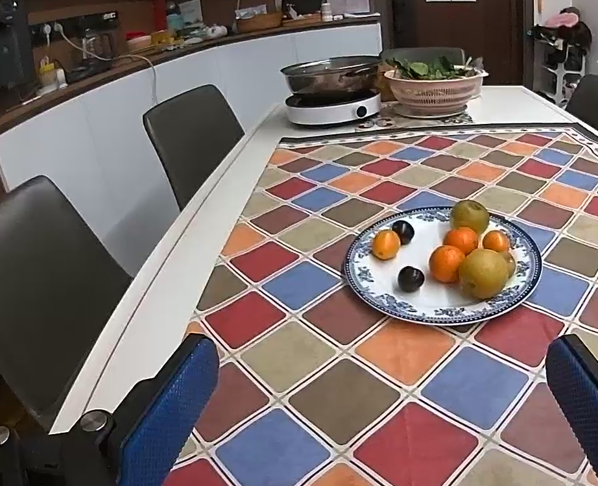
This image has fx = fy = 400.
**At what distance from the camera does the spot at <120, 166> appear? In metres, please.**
1.208 m

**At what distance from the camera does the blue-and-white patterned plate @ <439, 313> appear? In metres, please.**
0.350 m

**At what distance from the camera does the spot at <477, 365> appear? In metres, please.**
0.301 m

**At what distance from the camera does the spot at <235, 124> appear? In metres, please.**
1.185 m

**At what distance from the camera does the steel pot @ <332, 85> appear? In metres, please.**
0.895 m

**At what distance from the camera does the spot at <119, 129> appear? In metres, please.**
1.202 m

